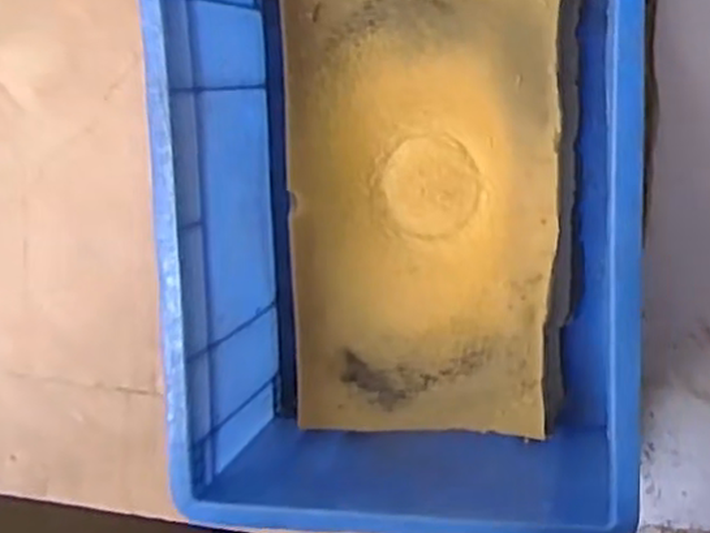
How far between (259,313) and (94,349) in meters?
0.157

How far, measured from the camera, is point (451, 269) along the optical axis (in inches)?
20.31

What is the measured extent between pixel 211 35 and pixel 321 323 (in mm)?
190

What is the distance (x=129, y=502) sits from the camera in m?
0.702

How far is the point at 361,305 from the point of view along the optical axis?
533 mm

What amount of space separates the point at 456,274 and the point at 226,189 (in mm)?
151

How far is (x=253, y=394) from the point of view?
0.563m

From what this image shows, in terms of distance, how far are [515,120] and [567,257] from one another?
0.311ft

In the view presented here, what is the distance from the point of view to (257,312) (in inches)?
21.81

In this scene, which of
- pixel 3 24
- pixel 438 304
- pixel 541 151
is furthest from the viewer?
pixel 3 24

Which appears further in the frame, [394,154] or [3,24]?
[3,24]

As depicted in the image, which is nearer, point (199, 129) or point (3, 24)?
point (199, 129)

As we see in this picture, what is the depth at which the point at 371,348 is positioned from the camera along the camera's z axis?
53.5 cm

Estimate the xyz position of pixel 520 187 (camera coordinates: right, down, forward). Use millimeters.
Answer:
(103, -49, 483)

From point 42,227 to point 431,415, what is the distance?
31.8 cm

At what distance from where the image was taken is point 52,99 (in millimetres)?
626

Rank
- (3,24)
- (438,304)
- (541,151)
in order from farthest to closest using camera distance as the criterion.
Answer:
(3,24)
(438,304)
(541,151)

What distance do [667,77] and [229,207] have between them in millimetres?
306

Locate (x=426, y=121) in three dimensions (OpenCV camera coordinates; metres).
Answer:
(0.046, -0.090, 0.495)

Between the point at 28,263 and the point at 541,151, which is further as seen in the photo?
the point at 28,263

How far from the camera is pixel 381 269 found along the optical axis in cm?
52.8

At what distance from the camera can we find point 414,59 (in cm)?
48.5

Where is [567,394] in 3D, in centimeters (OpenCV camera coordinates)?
(14.3, 8.4, 53.2)
